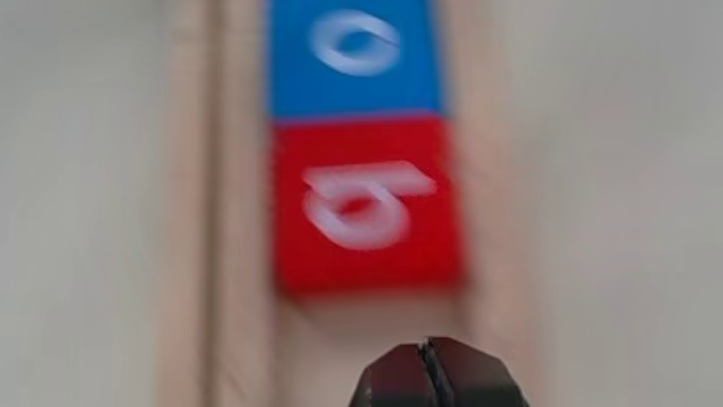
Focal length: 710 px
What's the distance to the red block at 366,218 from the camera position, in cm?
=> 11.1
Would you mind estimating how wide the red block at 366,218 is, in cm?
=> 2.8
